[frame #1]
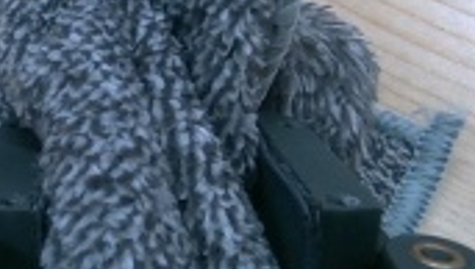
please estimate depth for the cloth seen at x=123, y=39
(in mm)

Around 85 mm.

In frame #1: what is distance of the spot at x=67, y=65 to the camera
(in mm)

Around 79 mm.

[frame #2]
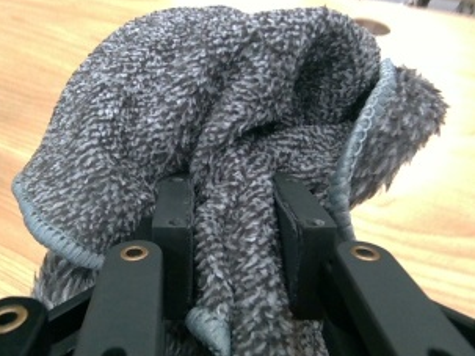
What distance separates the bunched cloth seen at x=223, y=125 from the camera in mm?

Around 95 mm.

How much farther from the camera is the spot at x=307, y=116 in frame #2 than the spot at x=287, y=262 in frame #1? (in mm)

34 mm.

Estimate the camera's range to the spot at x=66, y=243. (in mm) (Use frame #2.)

Around 83 mm.

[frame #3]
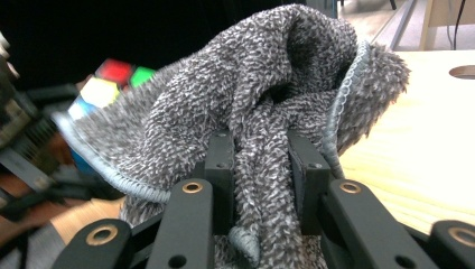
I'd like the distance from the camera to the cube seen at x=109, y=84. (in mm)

Around 180 mm.

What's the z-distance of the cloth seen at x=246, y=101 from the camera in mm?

Around 95 mm.

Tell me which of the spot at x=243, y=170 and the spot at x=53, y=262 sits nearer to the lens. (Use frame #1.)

The spot at x=53, y=262.

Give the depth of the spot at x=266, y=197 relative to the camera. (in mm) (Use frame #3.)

Around 80 mm.

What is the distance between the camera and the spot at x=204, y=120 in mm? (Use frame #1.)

Around 85 mm.

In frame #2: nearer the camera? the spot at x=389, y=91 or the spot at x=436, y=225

The spot at x=389, y=91.

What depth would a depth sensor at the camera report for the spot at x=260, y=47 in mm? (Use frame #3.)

Around 94 mm.

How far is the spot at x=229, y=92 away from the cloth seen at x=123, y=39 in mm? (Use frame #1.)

Around 17 mm.

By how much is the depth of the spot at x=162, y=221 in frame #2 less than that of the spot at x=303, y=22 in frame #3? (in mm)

23 mm.

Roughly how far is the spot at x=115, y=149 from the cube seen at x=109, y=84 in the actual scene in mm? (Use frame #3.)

Around 100 mm.

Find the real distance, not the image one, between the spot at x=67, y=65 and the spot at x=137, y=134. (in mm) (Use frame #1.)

Around 14 mm.

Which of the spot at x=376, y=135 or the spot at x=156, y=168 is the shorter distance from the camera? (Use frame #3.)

The spot at x=156, y=168.

